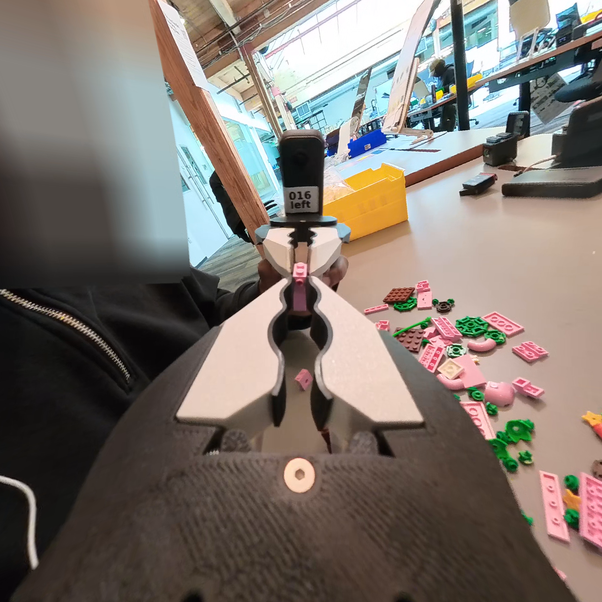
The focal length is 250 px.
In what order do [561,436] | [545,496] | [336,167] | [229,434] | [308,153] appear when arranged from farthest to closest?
[336,167], [308,153], [561,436], [545,496], [229,434]

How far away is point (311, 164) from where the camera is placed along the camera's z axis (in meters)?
0.255

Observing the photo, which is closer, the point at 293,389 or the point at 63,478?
the point at 63,478

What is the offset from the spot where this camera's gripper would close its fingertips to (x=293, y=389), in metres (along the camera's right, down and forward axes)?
(-0.008, 0.116, 0.136)

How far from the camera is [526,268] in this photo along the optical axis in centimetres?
29.5

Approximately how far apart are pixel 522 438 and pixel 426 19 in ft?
4.585

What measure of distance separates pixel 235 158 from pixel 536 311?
1.985 meters

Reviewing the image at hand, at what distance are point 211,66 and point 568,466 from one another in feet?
22.300

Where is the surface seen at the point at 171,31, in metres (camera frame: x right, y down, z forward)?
(-0.723, -1.502, 1.408)

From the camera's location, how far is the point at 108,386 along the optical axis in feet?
0.647

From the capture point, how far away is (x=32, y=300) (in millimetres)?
188

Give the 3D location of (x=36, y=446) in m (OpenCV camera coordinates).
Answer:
(-0.156, 0.086, 0.149)

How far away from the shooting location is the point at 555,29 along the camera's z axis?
184.9 centimetres

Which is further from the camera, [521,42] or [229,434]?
[521,42]

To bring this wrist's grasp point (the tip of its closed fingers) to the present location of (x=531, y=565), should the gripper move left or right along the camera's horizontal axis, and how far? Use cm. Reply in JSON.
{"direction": "right", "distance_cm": 3.8}

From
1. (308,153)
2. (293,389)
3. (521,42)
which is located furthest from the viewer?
(521,42)

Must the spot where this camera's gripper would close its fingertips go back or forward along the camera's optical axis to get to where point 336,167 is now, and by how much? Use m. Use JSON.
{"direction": "forward", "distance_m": 1.476}

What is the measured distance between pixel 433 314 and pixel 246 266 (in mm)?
3212

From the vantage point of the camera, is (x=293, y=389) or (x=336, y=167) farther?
(x=336, y=167)

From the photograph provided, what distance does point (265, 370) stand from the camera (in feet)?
0.253

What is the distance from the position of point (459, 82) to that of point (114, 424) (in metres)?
1.847

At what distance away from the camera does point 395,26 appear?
15.729 ft

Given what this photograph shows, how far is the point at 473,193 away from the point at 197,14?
18.778ft

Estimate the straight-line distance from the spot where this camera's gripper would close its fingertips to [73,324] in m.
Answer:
0.180

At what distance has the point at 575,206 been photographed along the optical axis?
1.155 feet

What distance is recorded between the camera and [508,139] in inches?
22.09

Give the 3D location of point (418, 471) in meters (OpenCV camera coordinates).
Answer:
(0.024, 0.034, 0.051)
